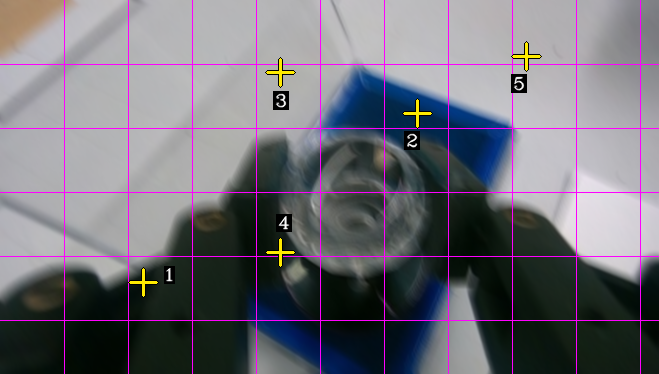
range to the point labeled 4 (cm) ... 9
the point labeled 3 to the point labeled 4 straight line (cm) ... 15
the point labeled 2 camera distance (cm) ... 17
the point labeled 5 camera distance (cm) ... 20
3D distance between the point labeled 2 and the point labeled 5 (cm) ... 9
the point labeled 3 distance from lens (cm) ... 20
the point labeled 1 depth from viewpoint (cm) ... 7
